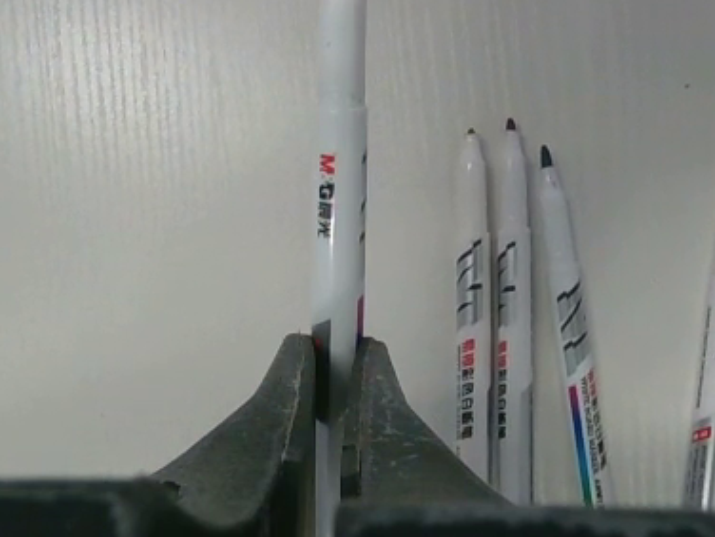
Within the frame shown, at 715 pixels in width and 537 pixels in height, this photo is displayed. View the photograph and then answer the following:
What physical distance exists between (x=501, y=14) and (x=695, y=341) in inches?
4.53

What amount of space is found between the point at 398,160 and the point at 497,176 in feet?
0.100

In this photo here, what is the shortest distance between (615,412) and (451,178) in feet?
0.285

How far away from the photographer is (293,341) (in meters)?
0.141

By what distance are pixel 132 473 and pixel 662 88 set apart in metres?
0.202

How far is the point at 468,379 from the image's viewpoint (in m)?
0.223

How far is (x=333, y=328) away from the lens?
0.444 ft

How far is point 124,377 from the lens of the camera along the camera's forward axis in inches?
9.28

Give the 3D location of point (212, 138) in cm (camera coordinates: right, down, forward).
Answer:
(-4.5, -4.0, 23.2)

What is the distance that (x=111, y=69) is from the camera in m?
0.233

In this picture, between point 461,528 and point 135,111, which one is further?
point 135,111

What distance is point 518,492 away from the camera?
22.3cm

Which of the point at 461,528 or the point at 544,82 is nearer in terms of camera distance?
the point at 461,528

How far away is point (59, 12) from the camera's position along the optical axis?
234 mm

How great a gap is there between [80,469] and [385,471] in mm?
184

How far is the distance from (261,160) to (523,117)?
0.266ft

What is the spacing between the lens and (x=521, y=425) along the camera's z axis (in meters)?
0.223

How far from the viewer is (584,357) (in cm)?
21.9

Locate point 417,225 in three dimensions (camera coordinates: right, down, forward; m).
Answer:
(0.018, -0.013, 0.227)

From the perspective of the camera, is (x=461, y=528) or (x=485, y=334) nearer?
(x=461, y=528)

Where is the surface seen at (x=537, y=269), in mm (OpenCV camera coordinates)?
(55, 0, 226)
